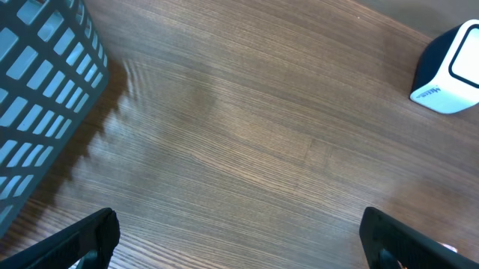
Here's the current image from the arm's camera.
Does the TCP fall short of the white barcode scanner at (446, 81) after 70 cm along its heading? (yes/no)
no
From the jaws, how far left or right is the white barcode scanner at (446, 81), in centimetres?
right: 31.9
